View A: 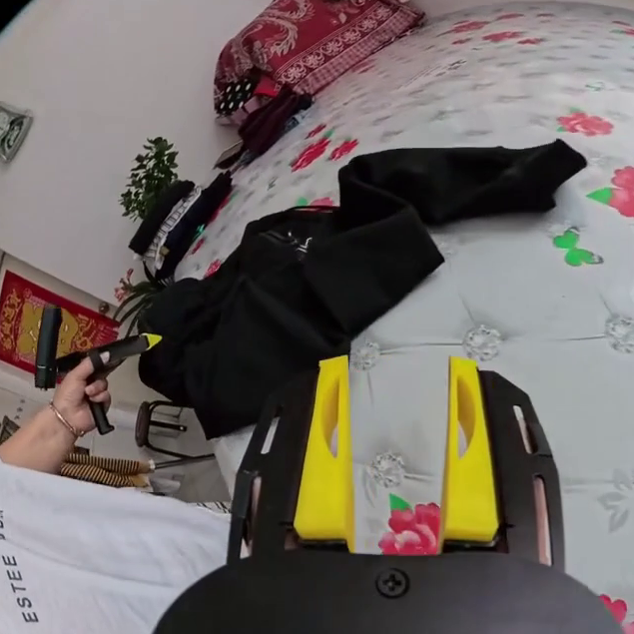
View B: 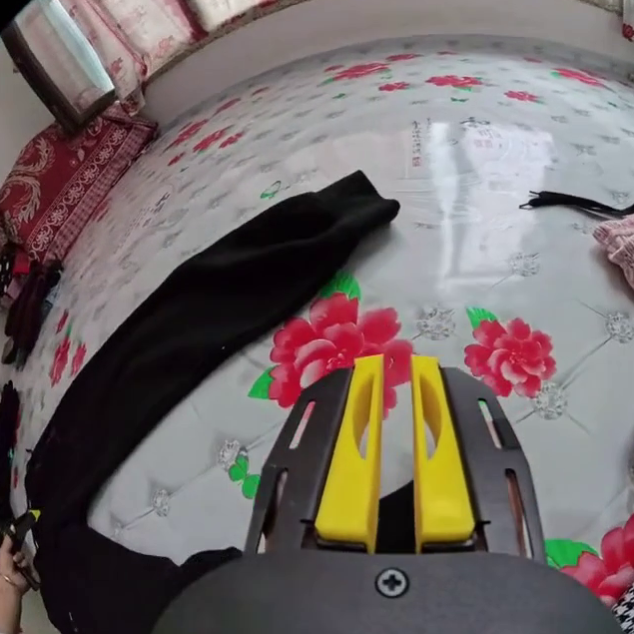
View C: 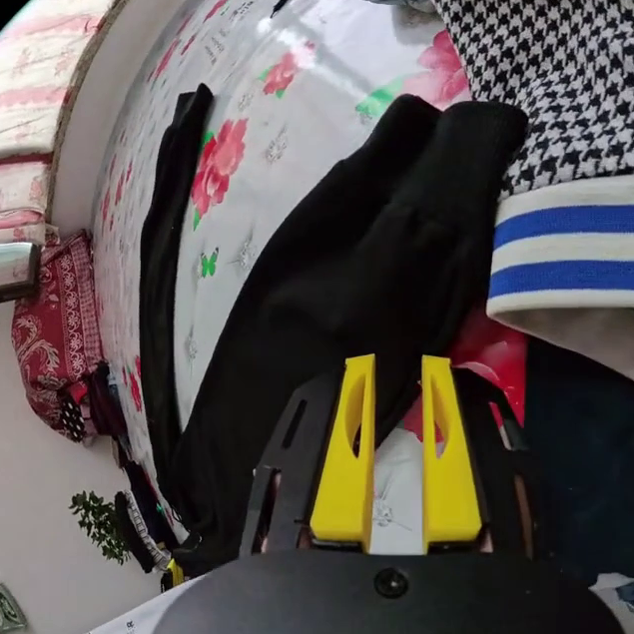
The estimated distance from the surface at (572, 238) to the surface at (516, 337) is 8.3 centimeters.
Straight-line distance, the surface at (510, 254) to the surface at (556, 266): 2.4 centimeters.
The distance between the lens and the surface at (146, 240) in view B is 64.8 centimeters.
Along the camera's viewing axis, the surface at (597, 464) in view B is 13.7 centimeters out.
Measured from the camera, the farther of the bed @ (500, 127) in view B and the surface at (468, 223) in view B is the bed @ (500, 127) in view B.
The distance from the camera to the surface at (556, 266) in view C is 9.3 centimeters.
